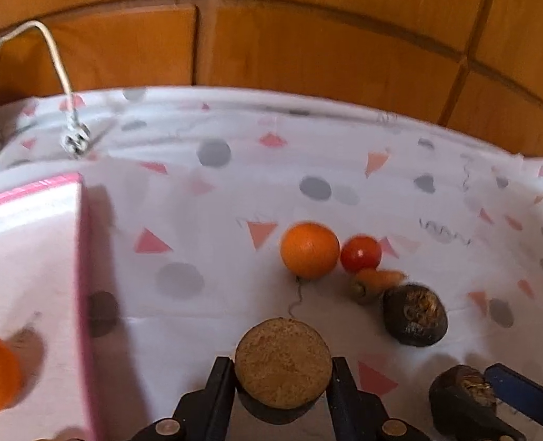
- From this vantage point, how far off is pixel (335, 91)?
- 42.9 cm
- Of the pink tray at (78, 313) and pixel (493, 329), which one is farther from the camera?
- Pixel (493, 329)
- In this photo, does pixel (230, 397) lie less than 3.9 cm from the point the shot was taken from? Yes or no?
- No
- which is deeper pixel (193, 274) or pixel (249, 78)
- Pixel (249, 78)
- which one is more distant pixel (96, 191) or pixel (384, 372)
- Pixel (96, 191)
